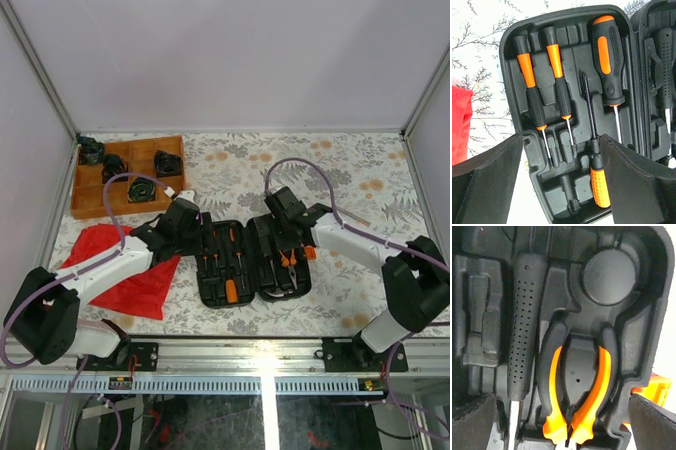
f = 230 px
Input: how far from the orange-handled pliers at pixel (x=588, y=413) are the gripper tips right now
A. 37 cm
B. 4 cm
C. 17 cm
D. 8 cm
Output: B. 4 cm
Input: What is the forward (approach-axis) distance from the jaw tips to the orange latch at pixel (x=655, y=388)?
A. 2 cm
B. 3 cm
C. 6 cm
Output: B. 3 cm
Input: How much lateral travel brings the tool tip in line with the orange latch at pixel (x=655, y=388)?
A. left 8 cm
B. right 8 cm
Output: B. right 8 cm
